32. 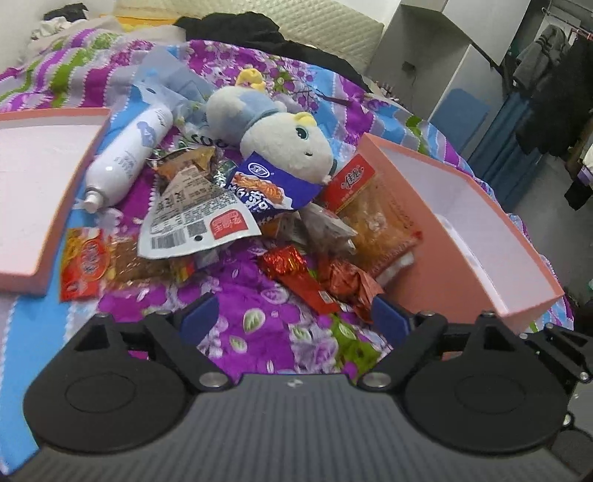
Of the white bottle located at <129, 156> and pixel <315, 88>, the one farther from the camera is pixel <315, 88>.
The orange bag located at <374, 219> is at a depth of 33.7 cm.
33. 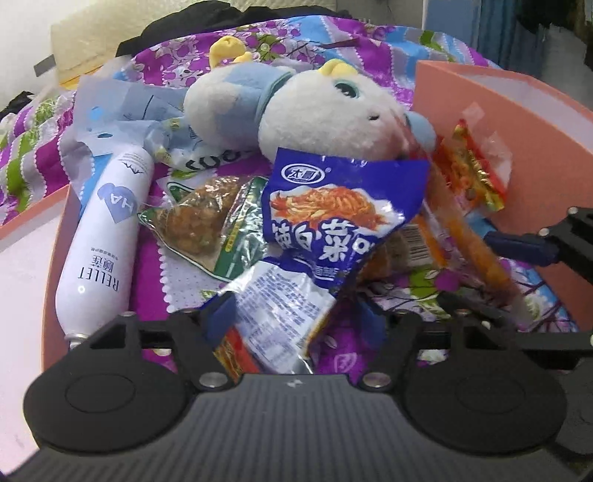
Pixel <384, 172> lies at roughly 17.6 cm from the camera.
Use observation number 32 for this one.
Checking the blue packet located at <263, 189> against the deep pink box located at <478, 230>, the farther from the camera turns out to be the deep pink box.
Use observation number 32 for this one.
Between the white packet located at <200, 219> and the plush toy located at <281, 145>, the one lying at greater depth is the plush toy.
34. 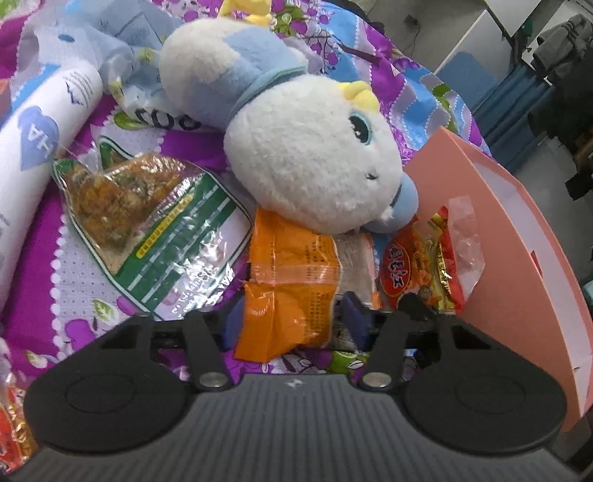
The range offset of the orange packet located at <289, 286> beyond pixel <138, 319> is 7.0 cm.
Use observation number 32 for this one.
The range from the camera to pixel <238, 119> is 37.3 cm.
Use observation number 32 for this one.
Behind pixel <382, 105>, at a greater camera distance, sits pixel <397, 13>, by 75.9 cm.
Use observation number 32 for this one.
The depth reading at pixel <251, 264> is 28.3 cm.
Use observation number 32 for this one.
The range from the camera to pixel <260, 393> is 5.5 cm.
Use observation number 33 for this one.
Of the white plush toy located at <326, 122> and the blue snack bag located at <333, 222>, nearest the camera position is the blue snack bag.
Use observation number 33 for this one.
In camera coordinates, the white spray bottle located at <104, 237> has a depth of 17.2 cm.
